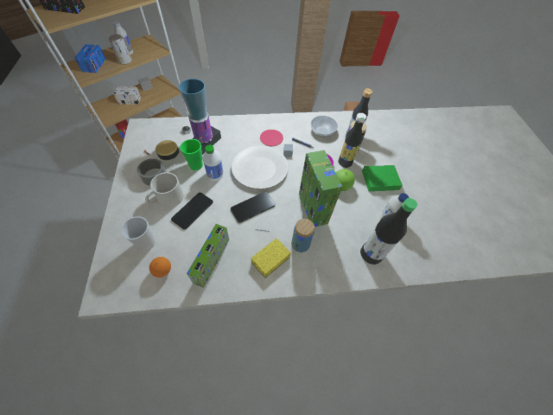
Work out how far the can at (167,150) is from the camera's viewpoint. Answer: ~111.3 centimetres
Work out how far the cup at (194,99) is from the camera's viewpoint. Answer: ~96.1 centimetres
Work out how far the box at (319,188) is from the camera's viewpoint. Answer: ~83.0 centimetres
